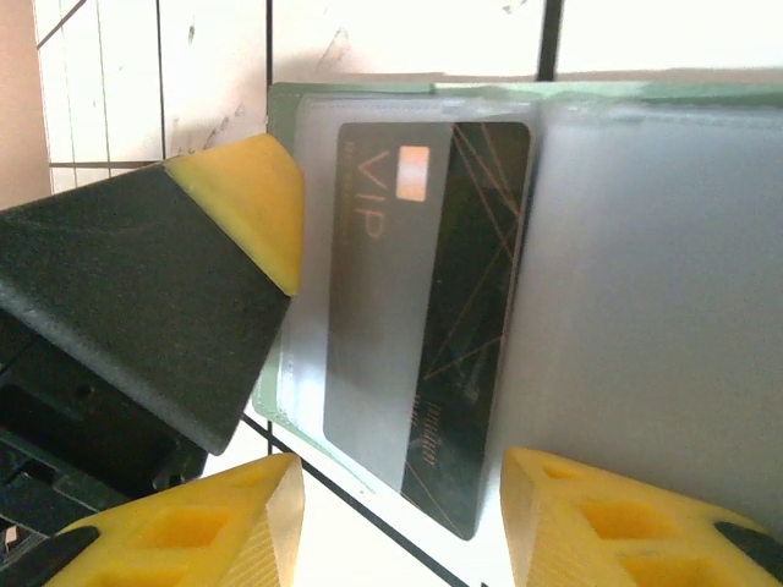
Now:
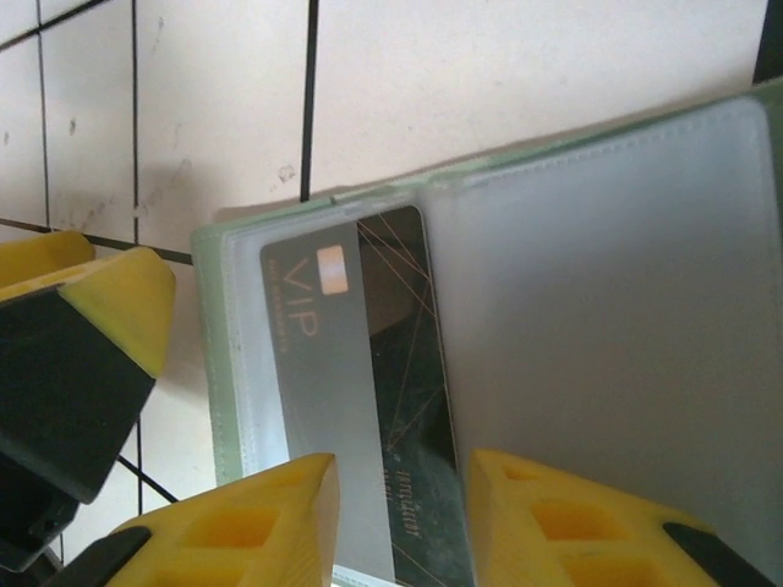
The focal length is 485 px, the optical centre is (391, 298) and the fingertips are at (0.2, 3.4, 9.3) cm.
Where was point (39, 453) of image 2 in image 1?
[156, 386]
